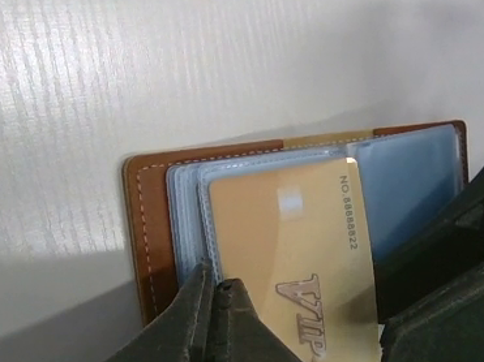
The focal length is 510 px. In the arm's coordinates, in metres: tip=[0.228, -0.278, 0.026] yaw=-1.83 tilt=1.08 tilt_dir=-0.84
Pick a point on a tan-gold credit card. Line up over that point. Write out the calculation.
Tan-gold credit card: pixel (292, 238)
Going straight down, the gripper lands at: (193, 285)
Offset right in the picture ≈ 0.024 m
Offset up in the picture ≈ 0.014 m
Picture right, in the arm's axes = (cos(yaw), sin(yaw)) = (cos(-1.83), sin(-1.83)) = (-0.256, -0.967)
Picture up, in the arm's axes = (-sin(yaw), cos(yaw)) = (0.967, -0.256)
Move = offset right × picture right + offset up × picture up = 0.024 × (-0.256, -0.967) + 0.014 × (0.967, -0.256) = (0.007, -0.027) m
Target = tip + move = (0.228, -0.278) + (0.007, -0.027) = (0.235, -0.305) m
Length of the move = √(0.007² + (-0.027)²) = 0.028 m
Lined up before moving (within 0.02 m)? 0.028 ≥ 0.02, so no
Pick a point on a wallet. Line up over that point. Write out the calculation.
Wallet: pixel (412, 167)
Going straight down, the gripper lands at: (193, 285)
Offset right in the picture ≈ 0.081 m
Offset up in the picture ≈ 0.039 m
Picture right, in the arm's axes = (cos(yaw), sin(yaw)) = (cos(-1.83), sin(-1.83)) = (-0.256, -0.967)
Picture up, in the arm's axes = (-sin(yaw), cos(yaw)) = (0.967, -0.256)
Move = offset right × picture right + offset up × picture up = 0.081 × (-0.256, -0.967) + 0.039 × (0.967, -0.256) = (0.017, -0.088) m
Target = tip + move = (0.228, -0.278) + (0.017, -0.088) = (0.245, -0.366) m
Length of the move = √(0.017² + (-0.088)²) = 0.090 m
Lined up before moving (within 0.02 m)? 0.090 ≥ 0.02, so no
